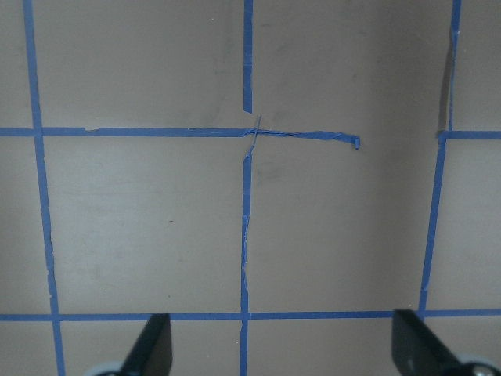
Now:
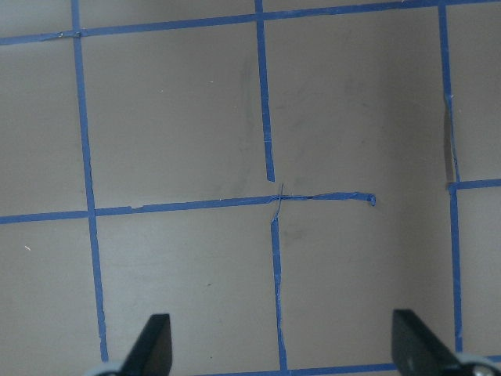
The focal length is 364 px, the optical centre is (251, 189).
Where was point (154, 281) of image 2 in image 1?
[110, 213]
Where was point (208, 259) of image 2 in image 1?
[171, 194]
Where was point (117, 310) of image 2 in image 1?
[67, 242]
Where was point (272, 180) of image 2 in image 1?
[249, 111]
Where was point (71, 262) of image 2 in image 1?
[14, 186]
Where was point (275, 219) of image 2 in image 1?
[249, 155]
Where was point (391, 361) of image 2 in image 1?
[354, 310]
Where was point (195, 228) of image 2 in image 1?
[158, 158]
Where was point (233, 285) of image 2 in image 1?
[197, 223]
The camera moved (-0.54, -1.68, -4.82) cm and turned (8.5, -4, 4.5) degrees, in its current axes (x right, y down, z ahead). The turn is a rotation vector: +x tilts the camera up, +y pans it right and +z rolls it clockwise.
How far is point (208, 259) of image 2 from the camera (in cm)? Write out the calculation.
Same point in image 1: (171, 194)
Lens distortion: small
Without the rotation = (171, 194) rotated by (-8.5, 4, -4.5) degrees = (199, 253)
Parallax in x = 199 - 208 = -9 px, too small to triangulate
Depth ~ 49.9 cm
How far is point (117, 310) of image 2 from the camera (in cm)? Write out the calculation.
Same point in image 1: (67, 242)
Lens distortion: small
Without the rotation = (67, 242) rotated by (-8.5, 4, -4.5) degrees = (99, 310)
Parallax in x = 99 - 117 = -18 px
Pixels from centre = 99 - 251 = -152 px
Depth = (focal length * move right - pixels from centre * move ahead) / parallax = (364 * (-0.54) - (-152) * (-4.82)) / (-18) = (-196.56 - 732.64) / (-18) = -929.2 / (-18) = 51.6 cm
